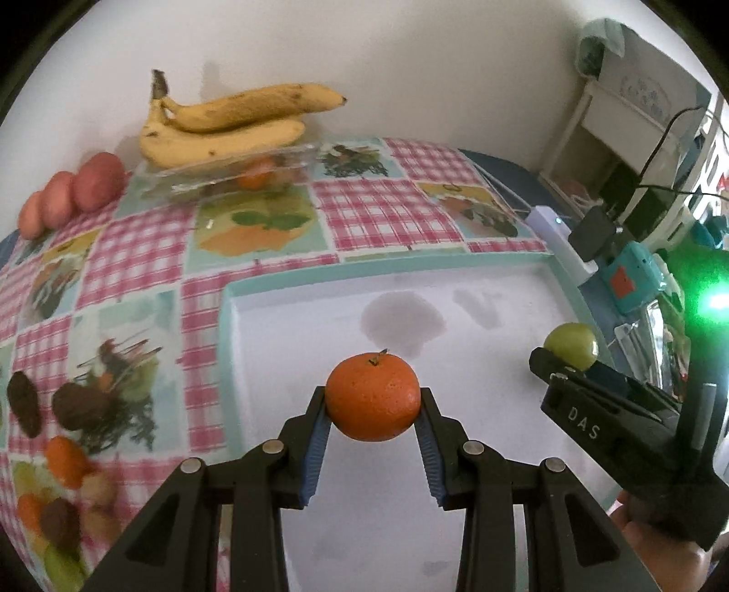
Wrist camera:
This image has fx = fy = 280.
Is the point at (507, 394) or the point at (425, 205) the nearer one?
point at (507, 394)

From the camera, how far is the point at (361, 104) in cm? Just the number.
30.8

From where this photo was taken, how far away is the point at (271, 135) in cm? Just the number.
20.1

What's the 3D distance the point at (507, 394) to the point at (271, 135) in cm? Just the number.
28.9

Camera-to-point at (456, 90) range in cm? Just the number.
31.1

